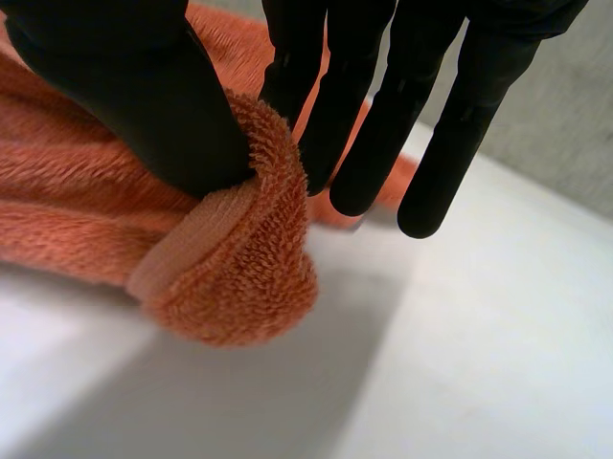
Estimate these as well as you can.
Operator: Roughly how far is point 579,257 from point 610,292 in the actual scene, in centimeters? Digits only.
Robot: 5.4
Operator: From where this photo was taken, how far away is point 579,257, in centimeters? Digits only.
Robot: 36.8
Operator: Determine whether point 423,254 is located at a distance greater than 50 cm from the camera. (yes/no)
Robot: no
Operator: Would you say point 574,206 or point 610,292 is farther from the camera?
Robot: point 574,206
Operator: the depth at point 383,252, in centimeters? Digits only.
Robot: 23.3
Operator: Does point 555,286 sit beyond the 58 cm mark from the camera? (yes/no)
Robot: no
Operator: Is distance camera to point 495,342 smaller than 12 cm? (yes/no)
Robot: no
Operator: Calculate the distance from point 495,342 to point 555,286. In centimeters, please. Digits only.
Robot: 12.3
